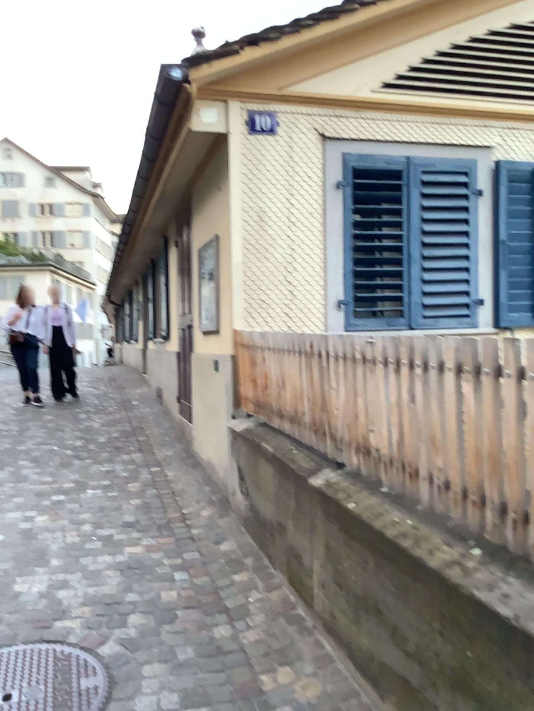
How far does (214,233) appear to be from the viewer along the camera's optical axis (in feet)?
14.6

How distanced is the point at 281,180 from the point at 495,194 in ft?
5.45

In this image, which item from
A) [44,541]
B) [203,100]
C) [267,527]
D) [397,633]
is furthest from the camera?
[203,100]

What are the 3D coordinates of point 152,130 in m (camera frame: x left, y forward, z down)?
(0.85, 4.44, -1.64)

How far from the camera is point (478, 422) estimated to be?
1.59 meters

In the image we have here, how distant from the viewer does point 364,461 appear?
7.46 feet

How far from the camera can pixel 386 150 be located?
14.2ft

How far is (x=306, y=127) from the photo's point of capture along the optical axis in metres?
4.20

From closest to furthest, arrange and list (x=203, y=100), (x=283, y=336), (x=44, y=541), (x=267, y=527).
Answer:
(x=283, y=336) < (x=267, y=527) < (x=44, y=541) < (x=203, y=100)

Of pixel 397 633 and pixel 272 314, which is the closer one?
pixel 397 633

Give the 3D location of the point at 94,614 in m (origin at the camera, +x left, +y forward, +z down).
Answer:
(0.77, 2.66, 1.20)

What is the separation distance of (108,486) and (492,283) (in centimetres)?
331

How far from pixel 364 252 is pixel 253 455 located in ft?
5.92

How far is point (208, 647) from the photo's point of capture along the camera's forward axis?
243 cm

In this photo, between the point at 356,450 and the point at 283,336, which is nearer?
the point at 356,450

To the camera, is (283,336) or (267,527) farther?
(267,527)

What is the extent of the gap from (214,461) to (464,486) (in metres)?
3.10

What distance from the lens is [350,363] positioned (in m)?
2.33

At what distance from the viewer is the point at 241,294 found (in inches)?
160

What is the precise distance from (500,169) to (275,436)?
2.80 meters

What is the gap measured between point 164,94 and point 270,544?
3023 mm

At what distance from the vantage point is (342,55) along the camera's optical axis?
423 cm

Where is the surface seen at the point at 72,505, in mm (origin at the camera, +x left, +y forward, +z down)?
(1332, 4055, 1088)
